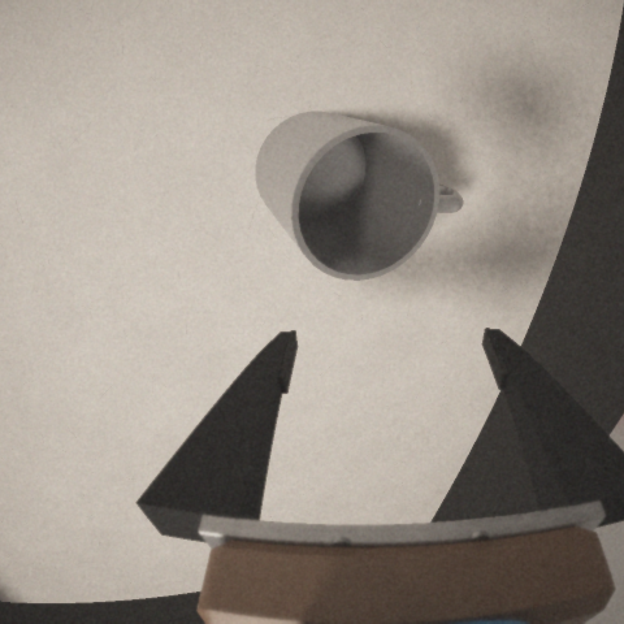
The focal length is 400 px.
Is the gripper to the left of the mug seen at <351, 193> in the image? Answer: no
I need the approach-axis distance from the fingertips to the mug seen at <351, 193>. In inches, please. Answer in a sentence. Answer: The approach depth from the fingertips to the mug seen at <351, 193> is about 4.2 in.
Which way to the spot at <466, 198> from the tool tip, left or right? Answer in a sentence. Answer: With respect to the fingers, the spot at <466, 198> is located on the right.
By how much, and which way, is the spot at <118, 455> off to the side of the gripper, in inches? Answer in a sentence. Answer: Centering the tool tip on the spot at <118, 455> calls for a sideways translation of 8.4 in to the left.
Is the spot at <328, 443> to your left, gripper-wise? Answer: yes
